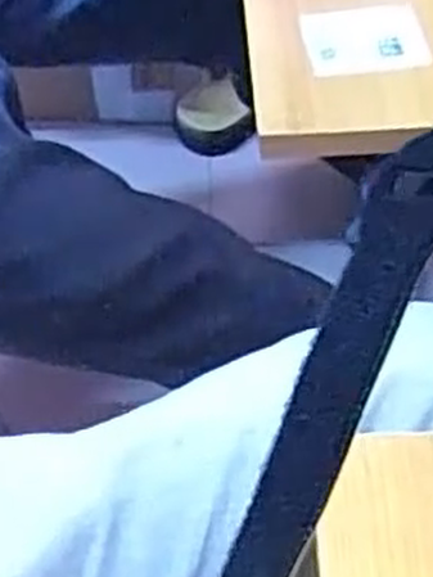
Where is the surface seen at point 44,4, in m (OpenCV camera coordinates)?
(-0.146, -0.242, 0.939)

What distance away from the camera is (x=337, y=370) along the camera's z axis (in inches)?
7.05

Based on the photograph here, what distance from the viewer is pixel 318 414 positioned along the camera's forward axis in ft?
0.586

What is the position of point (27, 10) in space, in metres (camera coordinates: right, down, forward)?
(-0.159, -0.234, 0.932)

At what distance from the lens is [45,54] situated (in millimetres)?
976

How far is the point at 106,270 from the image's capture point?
0.701 m

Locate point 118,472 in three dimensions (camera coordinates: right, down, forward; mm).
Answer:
(-39, 73, 401)

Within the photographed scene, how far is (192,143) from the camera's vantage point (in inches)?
48.98

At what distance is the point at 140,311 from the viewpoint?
0.736 m

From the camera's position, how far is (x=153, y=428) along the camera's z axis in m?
0.412

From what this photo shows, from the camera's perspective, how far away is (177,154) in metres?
1.245

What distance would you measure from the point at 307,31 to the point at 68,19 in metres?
0.481

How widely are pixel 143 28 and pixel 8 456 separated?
0.657m

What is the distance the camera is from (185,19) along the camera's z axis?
3.260ft
